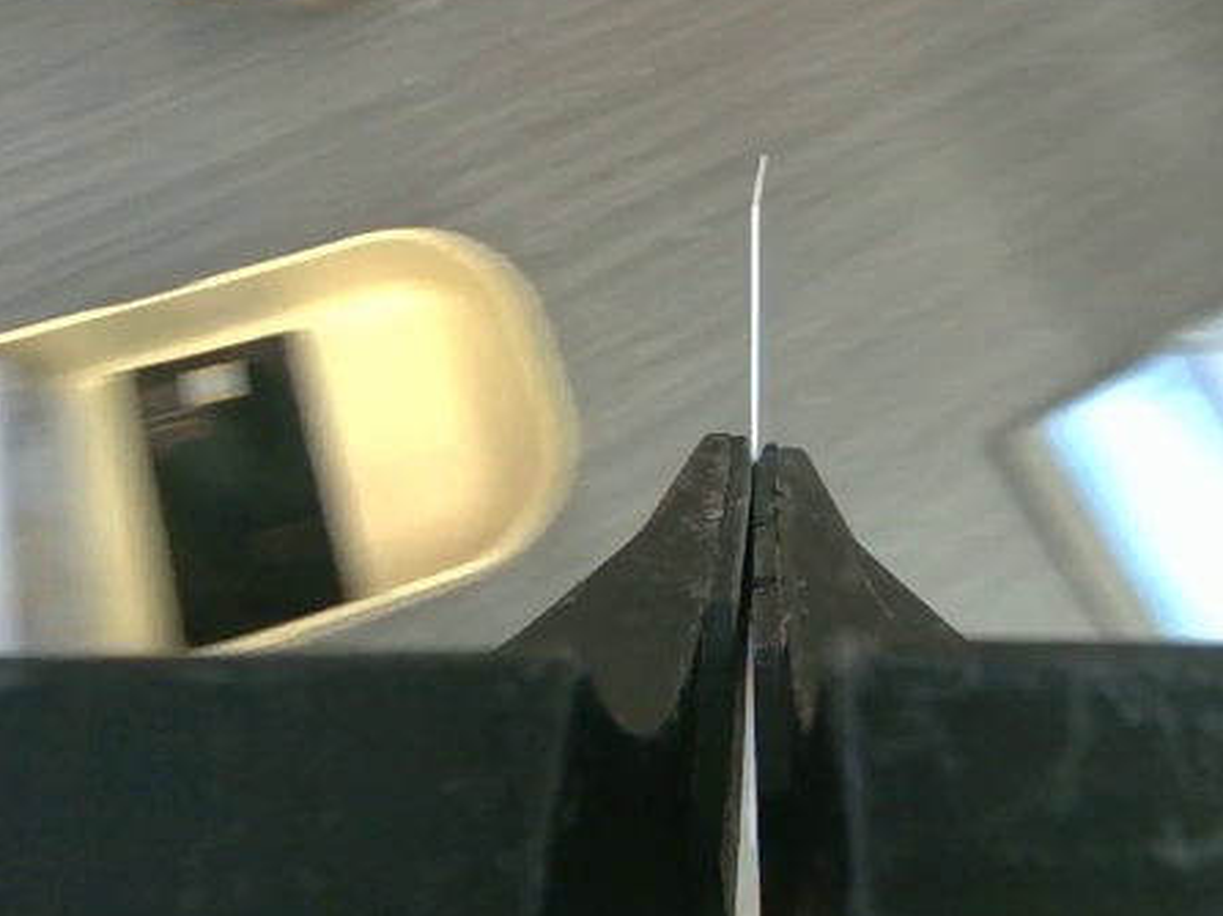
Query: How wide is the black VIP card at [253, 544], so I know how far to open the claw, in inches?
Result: 1.7 inches.
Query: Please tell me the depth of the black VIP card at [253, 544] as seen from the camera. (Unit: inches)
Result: 13.6 inches.
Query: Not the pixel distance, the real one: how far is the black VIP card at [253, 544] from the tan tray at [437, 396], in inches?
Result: 2.7 inches.
